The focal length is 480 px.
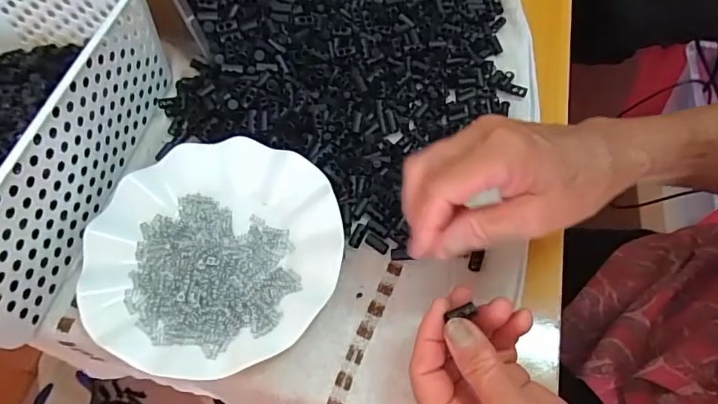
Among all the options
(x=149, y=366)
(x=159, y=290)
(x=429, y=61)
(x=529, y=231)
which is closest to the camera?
(x=529, y=231)

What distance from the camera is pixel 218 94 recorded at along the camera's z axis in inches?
16.13

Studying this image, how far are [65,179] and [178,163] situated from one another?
82 mm

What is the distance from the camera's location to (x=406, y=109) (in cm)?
42.9

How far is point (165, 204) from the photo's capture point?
1.251 feet

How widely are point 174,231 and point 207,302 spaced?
2.61 inches

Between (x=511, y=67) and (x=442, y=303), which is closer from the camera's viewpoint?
(x=442, y=303)

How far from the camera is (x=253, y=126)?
39.5 centimetres

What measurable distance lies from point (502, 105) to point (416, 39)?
0.340ft

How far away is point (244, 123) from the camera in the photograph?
400 mm

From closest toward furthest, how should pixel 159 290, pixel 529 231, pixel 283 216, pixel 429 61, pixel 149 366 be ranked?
pixel 529 231 → pixel 149 366 → pixel 159 290 → pixel 283 216 → pixel 429 61

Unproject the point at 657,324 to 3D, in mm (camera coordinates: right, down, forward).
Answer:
(239, 99, 386)

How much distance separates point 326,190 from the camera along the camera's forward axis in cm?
37.0

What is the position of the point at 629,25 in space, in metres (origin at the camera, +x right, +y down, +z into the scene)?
(0.407, -0.266, 0.722)

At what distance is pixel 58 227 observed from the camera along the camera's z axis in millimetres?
337

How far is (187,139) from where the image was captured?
414 millimetres

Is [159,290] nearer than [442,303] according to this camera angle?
No

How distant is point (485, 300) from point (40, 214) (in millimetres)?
311

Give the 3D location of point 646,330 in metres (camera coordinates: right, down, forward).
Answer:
(0.228, 0.102, 0.381)

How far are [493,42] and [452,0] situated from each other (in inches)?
2.70

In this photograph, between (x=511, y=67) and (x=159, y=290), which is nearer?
(x=159, y=290)

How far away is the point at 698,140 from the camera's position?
11.65 inches

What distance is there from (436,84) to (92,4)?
31.1 centimetres
